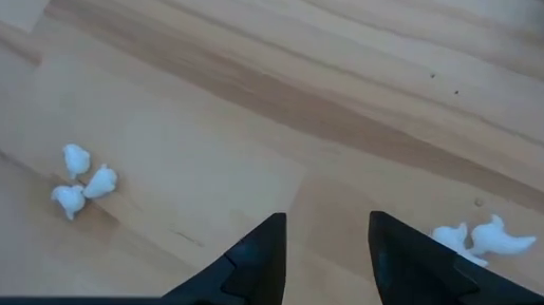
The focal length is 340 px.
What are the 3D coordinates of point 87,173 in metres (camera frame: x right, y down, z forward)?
(-0.136, 0.016, 0.263)

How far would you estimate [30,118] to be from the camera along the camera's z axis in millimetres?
287

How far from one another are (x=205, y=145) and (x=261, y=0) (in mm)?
115

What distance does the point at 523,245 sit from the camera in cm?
17.9

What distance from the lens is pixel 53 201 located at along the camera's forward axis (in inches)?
10.43

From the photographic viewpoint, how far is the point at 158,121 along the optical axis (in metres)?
0.258

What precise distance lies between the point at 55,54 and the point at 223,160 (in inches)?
6.97

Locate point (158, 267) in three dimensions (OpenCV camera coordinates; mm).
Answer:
(-75, 77, 232)

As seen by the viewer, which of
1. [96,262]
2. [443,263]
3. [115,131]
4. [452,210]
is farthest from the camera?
[115,131]

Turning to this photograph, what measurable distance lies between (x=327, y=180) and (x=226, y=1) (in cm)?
15.8

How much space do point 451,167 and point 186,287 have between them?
187 millimetres

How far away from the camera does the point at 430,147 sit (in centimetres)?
20.6

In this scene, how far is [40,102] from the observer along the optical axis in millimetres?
288

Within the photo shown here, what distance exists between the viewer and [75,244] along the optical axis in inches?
9.92

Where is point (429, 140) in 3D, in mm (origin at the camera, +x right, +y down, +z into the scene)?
(98, -7, 207)

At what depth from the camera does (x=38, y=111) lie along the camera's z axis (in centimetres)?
28.7

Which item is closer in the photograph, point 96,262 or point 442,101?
point 442,101

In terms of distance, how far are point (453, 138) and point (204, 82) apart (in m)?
0.174

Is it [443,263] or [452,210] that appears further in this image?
[452,210]

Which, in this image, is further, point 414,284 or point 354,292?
point 354,292

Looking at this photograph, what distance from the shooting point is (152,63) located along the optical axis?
0.887 feet

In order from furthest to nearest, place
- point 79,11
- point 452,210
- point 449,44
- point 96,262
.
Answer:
point 79,11 → point 96,262 → point 449,44 → point 452,210
